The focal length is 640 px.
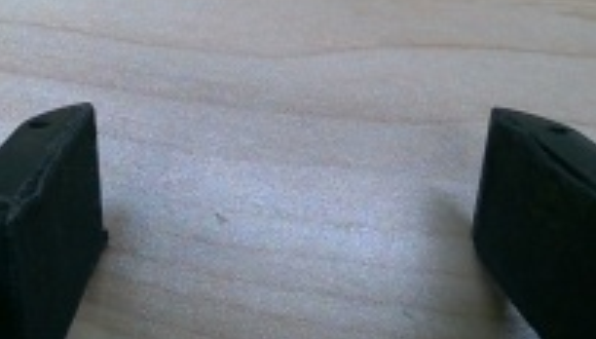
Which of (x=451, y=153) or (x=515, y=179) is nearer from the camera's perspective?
(x=515, y=179)

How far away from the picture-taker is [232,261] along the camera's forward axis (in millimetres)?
104

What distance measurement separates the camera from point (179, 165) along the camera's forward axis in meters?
0.111

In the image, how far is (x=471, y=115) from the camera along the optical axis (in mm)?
120

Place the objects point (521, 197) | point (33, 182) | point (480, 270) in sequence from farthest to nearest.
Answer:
point (480, 270), point (521, 197), point (33, 182)

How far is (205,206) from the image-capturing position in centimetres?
10.8

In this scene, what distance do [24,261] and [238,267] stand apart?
4.8 cm

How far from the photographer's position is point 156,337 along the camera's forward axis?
0.321 ft

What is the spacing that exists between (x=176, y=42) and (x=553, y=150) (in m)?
0.072

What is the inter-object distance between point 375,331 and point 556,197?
38 millimetres

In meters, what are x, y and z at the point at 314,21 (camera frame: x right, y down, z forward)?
(0.003, -0.030, 0.126)

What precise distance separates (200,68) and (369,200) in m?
0.040

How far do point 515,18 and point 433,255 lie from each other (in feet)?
0.180

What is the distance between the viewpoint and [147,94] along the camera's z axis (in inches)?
4.57

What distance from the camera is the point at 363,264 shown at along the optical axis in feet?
0.348

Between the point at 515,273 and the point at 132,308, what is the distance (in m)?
0.056

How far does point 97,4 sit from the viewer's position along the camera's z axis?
0.124 meters

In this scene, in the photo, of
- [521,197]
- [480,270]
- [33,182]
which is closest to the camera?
[33,182]

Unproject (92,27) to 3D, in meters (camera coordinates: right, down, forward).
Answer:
(-0.041, -0.028, 0.121)

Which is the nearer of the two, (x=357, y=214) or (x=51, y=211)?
(x=51, y=211)

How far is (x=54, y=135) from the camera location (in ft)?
0.240

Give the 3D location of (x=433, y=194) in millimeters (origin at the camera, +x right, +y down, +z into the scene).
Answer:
(23, 4, 113)

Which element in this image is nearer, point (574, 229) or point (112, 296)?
point (574, 229)
